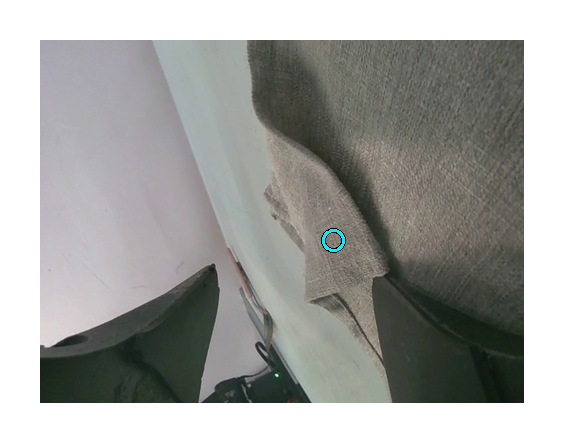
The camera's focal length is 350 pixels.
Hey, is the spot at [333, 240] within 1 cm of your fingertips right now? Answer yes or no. no
